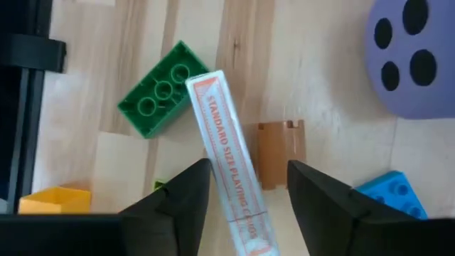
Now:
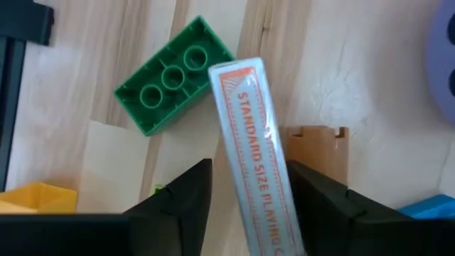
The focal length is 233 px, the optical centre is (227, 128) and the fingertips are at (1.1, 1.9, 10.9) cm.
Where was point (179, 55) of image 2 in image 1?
[167, 72]
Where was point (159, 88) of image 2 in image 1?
[153, 99]
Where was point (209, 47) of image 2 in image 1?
[190, 64]
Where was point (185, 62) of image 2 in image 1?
[172, 77]
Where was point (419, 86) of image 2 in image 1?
[364, 81]
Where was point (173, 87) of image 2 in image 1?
[164, 98]
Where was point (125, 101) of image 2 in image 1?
[126, 112]
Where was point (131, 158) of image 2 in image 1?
[134, 160]
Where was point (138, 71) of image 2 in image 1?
[136, 87]
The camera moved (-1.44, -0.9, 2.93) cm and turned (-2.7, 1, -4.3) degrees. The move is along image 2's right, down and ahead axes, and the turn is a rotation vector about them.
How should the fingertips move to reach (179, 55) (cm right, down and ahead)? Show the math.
Match in image 1: (167, 72)
Lens distortion: small
With the camera's turn undone = (167, 72) rotated by (2.7, -1, 4.3) degrees = (167, 55)
Parallax in x = 167 − 179 = -12 px
Pixels from centre = 167 − 227 = -60 px
Depth = (focal length × move right − pixels from centre × move ahead) / parallax = (233 × (-1.44) − (-60) × 2.93) / (-12) = (-335.52 − (-175.8)) / (-12) = -159.72 / (-12) = 13.3 cm
Right of the camera = (x − centre x) × depth / focal length = (179 − 227) × 13.3 / 233 = -2.7 cm
Down from the camera = (y − centre y) × depth / focal length = (55 − 128) × 13.3 / 233 = -4.2 cm
From the fingertips = (right, down, depth) − fingertips = (-2.7, -4.2, 13.3) − (1.1, 1.9, 10.9) = (-3.8, -6.1, 2.4) cm
Between the fingers? no
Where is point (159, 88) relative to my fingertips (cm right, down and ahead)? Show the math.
Match in image 1: (153, 99)
Lens distortion: small
With the camera's turn undone = (153, 99) rotated by (2.7, -1, 4.3) degrees = (151, 82)
Parallax in x = 151 − 159 = -8 px, too small to triangulate
Depth ≈ 12.7 cm
Right of the camera = (x − centre x) × depth / focal length = (159 − 227) × 12.7 / 233 = -3.7 cm
Down from the camera = (y − centre y) × depth / focal length = (88 − 128) × 12.7 / 233 = -2.2 cm
From the fingertips = (right, down, depth) − fingertips = (-3.7, -2.2, 12.7) − (1.1, 1.9, 10.9) = (-4.8, -4.1, 1.8) cm
Between the fingers? no
